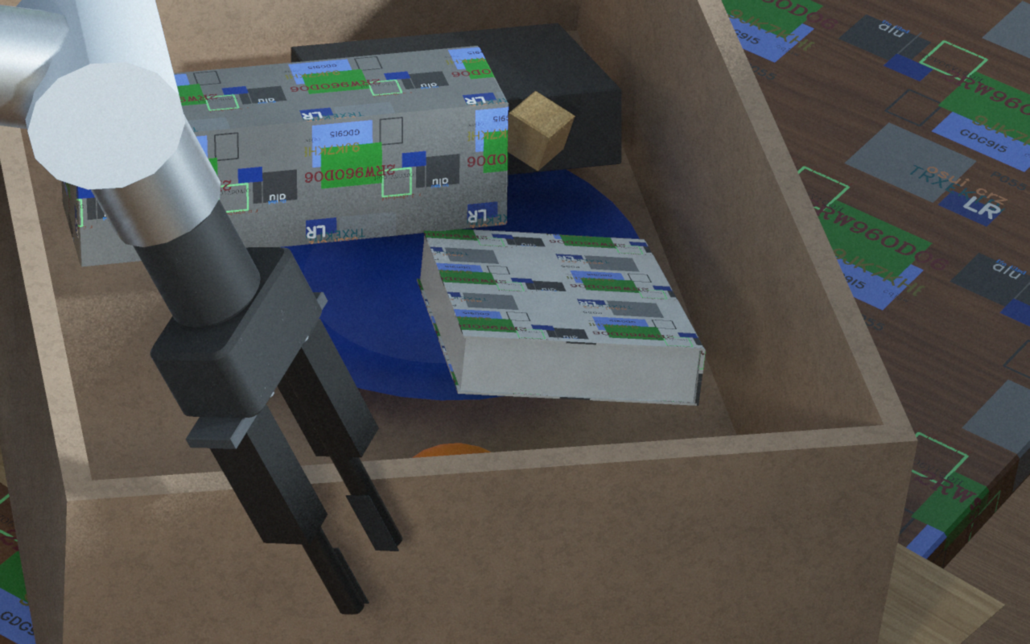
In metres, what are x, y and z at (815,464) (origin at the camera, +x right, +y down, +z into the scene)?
(0.141, 0.066, 1.898)

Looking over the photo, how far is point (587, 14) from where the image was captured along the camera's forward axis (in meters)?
2.418

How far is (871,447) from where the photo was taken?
6.229 ft

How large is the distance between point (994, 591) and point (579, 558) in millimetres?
1318

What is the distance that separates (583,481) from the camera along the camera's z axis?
6.146ft

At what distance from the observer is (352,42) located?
7.615 feet

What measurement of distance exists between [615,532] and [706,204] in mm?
338

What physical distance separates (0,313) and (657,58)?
16.75 inches

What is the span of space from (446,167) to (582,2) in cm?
38.0

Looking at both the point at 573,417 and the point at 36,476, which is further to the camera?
the point at 573,417

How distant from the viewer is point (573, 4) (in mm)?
2434

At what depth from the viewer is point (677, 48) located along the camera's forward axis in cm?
222.5

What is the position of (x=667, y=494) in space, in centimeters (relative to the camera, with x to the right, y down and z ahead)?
(7.1, 8.0, 189.0)

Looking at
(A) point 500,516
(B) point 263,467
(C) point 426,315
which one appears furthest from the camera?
(C) point 426,315

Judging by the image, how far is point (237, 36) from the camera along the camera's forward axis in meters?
2.396

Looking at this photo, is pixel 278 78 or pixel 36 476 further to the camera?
pixel 278 78

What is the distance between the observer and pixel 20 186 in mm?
1994
